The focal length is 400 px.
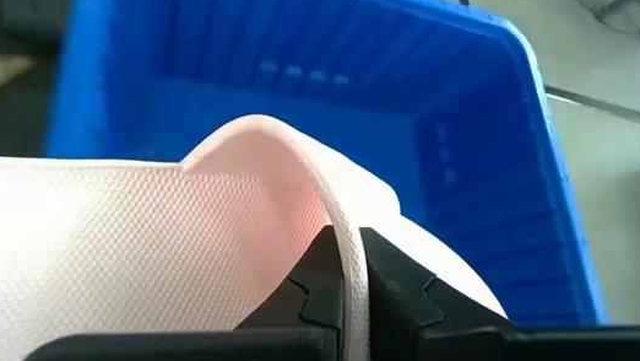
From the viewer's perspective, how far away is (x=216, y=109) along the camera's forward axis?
0.486 meters

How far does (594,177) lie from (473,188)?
1895 mm

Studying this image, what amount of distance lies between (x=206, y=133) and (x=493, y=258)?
363 millimetres

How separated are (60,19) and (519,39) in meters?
0.483

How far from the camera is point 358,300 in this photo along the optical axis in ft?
0.260

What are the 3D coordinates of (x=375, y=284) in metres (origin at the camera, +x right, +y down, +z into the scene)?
(0.011, 0.020, 0.079)

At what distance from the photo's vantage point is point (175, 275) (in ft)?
0.480

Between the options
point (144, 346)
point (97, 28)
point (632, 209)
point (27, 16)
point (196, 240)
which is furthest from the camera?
point (632, 209)

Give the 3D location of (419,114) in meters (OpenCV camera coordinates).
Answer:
(0.143, -0.094, 0.573)

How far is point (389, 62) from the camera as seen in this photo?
46.6 centimetres

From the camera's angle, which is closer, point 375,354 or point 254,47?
point 375,354

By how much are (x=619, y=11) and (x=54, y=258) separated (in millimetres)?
3206

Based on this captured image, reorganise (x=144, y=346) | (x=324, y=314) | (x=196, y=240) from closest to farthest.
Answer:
(x=144, y=346), (x=324, y=314), (x=196, y=240)

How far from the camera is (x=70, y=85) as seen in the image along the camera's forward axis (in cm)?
25.6

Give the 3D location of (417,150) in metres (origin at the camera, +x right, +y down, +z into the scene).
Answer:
(0.141, -0.044, 0.578)

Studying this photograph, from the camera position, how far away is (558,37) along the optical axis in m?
2.214

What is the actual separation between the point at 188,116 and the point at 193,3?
141 mm

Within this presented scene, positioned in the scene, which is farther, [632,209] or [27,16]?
[632,209]

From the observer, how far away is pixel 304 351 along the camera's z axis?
3.5cm

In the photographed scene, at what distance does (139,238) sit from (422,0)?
13.84 inches

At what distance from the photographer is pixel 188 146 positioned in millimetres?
462

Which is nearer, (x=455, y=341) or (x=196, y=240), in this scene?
(x=455, y=341)

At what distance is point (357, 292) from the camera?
0.080 m
